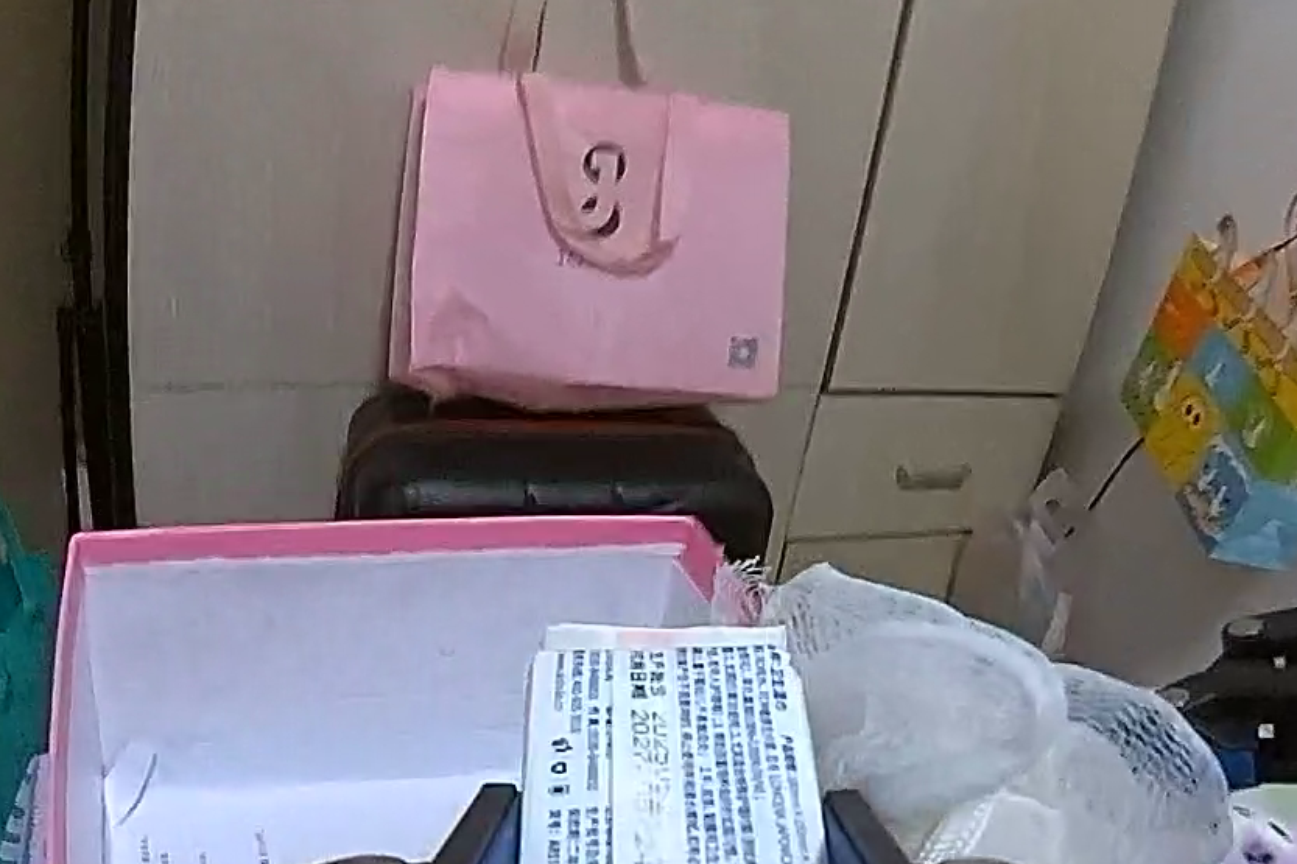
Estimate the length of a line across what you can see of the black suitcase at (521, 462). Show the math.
Actual size ≈ 35.3 cm
Edge pixels: (348, 444), (766, 488)
Size in the image = √((766 - 348)² + (488 - 444)²) = 420 px
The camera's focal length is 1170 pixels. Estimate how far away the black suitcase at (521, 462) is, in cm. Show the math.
Depth = focal length · actual size / size in the image = 1170 · 35.3 / 420 = 98.3 cm
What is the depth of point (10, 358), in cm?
105.3
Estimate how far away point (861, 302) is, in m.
1.174
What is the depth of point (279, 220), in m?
0.930
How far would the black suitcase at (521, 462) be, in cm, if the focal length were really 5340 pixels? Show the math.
Depth = focal length · actual size / size in the image = 5340 · 35.3 / 420 = 448.8 cm
